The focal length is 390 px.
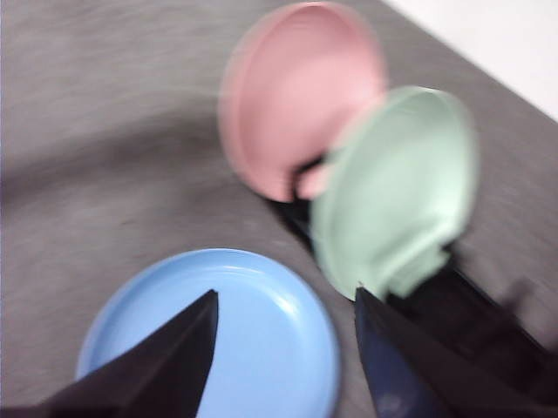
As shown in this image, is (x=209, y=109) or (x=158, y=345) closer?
(x=158, y=345)

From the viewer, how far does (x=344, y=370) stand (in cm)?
35.2

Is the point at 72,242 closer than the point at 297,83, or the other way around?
the point at 72,242

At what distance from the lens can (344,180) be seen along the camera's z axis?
1.058 feet

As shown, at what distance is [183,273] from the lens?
37.0 cm

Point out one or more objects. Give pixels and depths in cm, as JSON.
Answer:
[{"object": "blue plate", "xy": [236, 323], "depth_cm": 35.8}]

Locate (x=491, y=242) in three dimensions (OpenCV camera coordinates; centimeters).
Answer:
(23.6, 4.0, 45.5)

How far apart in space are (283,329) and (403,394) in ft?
0.939

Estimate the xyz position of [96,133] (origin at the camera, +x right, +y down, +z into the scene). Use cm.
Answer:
(-22.7, -8.9, 47.2)

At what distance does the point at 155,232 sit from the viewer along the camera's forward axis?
1.333 ft

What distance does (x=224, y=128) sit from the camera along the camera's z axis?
508 millimetres

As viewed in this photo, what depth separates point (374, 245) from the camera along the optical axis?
0.369 metres

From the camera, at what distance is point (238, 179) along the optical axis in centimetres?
46.1

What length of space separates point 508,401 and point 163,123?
49.3 centimetres

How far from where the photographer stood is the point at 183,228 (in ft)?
1.354

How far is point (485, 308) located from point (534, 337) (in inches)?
2.33

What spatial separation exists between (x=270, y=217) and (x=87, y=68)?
0.340 m

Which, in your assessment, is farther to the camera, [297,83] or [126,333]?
[297,83]
